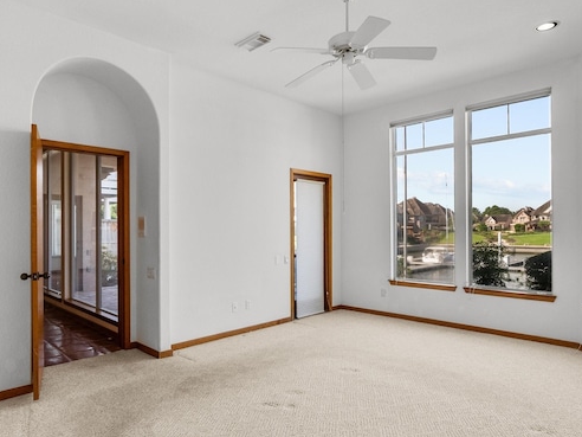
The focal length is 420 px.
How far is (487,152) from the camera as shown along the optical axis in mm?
5329

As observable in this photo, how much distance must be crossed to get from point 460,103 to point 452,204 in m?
1.29

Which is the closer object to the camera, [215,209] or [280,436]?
[280,436]

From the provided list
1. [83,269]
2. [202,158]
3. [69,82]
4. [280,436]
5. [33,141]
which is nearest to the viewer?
[280,436]

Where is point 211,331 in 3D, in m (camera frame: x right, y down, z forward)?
(-0.93, 1.31, 4.75)

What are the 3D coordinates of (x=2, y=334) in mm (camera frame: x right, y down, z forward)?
(-2241, 902, 3125)

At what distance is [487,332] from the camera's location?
17.1ft

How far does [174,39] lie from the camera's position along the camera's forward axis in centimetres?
397

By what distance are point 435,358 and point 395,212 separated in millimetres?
2485

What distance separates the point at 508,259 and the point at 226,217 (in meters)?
3.48

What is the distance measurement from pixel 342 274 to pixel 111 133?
400 centimetres

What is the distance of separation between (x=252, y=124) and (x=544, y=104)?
3422 mm

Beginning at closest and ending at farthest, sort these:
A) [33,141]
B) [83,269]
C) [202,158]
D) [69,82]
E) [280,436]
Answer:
1. [280,436]
2. [33,141]
3. [69,82]
4. [202,158]
5. [83,269]

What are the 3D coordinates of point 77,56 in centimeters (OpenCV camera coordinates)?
(-185, -140, 360)

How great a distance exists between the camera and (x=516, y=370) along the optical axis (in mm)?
3867

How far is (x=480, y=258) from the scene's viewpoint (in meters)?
5.38

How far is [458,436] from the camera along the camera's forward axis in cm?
261

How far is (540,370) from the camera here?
12.7 ft

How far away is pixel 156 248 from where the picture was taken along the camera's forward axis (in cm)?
425

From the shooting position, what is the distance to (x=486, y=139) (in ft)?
17.4

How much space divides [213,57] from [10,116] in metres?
2.03

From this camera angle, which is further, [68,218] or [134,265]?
[68,218]

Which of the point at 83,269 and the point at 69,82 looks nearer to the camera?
the point at 69,82
